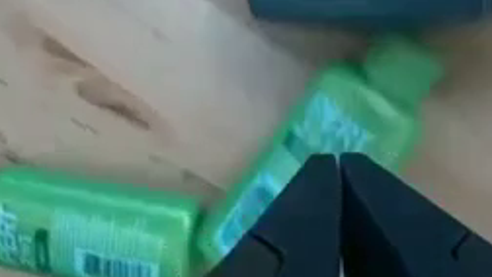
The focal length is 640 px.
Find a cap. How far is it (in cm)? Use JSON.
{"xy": [401, 67], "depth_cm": 18.3}
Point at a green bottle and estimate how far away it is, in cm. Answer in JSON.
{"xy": [71, 229], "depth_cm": 21.4}
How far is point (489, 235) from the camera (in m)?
0.21
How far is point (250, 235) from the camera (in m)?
0.07
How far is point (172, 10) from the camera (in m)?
0.22
